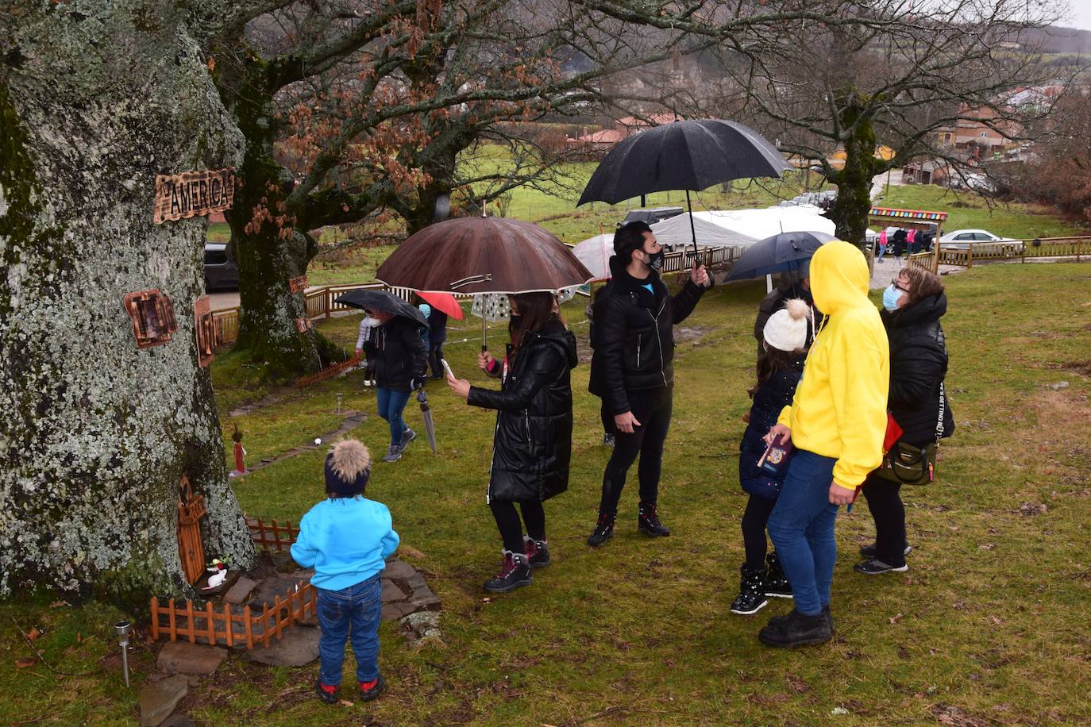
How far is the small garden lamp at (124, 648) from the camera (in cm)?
411.7
